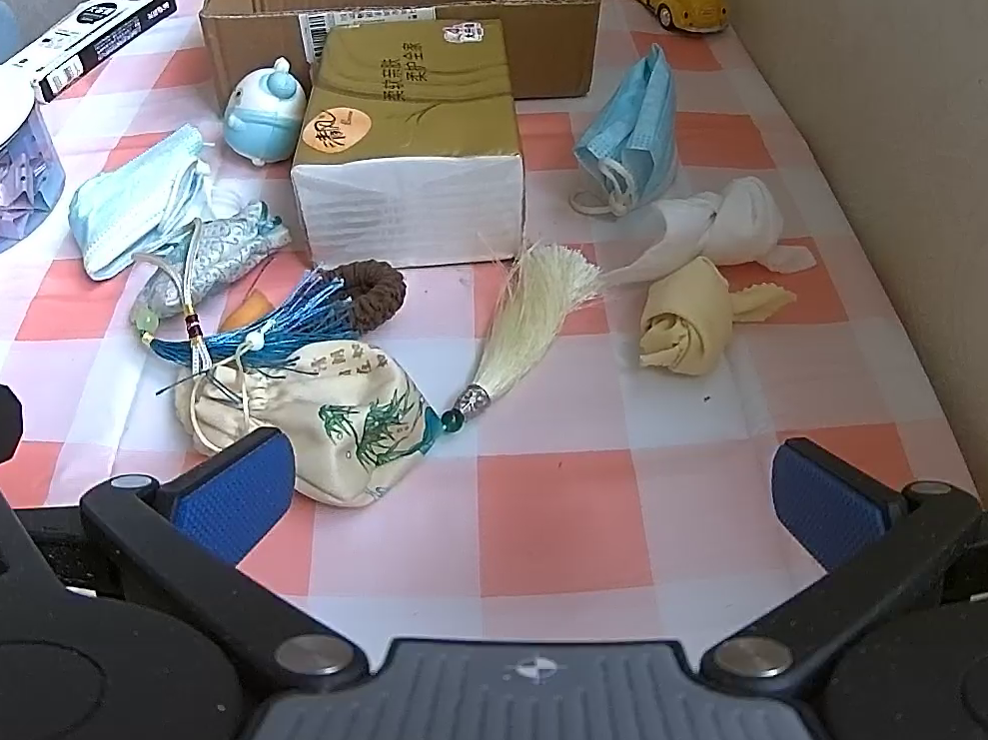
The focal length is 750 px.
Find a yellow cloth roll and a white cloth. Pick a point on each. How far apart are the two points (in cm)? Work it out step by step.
Yellow cloth roll: at (685, 328), depth ≈ 27.6 cm
White cloth: at (720, 227), depth ≈ 31.0 cm
Gap in the image plane ≈ 4.6 cm
Depth gap = 31.0 - 27.6 = 3.4 cm
Distance = √(gap in the image plane² + depth gap²) = √(4.6² + 3.4²) = 5.7 cm
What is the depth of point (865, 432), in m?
0.270
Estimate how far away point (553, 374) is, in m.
0.290
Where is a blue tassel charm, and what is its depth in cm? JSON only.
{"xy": [283, 317], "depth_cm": 28.3}
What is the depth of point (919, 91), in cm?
30.9
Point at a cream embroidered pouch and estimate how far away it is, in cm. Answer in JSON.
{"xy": [331, 411], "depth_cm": 22.9}
